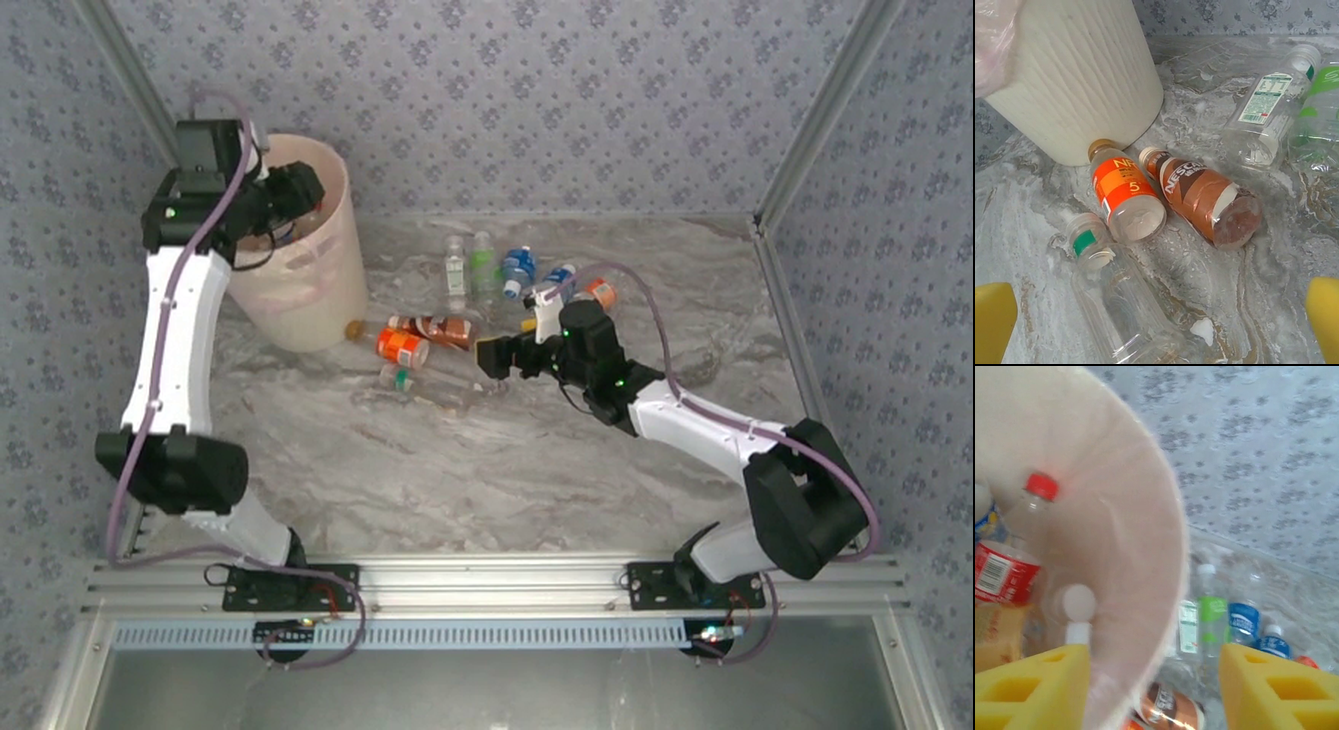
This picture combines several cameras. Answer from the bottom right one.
Input: Need to know: does aligning with the red-labelled bottle at [1001, 567] require a leftward move of the jaws?
Output: Yes
Input: How far in the gripper's pointing direction does the red-labelled bottle at [1001, 567] lie beyond the fingertips? Use cm. Answer in a sentence.
Output: Projected onto the approach axis, the distance from the fingertips to the red-labelled bottle at [1001, 567] comes to 16.1cm.
Input: Left or right: which way must the jaws travel to line up with the white-capped bottle at [1076, 610]? Answer in a sentence.
Output: To center on the white-capped bottle at [1076, 610], the arm must translate left.
